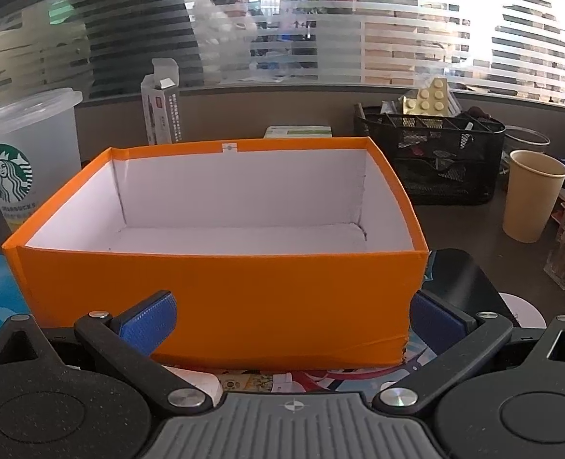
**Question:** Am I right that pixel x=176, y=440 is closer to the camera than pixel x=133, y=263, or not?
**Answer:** yes

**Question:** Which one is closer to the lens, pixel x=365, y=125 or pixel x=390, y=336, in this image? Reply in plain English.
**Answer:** Pixel x=390, y=336 is in front.

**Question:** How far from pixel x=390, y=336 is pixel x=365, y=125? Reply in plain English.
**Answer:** 29.3 centimetres

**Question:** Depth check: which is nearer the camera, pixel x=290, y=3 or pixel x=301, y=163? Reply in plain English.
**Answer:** Pixel x=301, y=163 is closer.

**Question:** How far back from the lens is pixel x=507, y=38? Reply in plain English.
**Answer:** Estimated at 40.8 centimetres.

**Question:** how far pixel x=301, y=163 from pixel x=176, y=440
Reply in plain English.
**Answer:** It's about 33.3 centimetres.

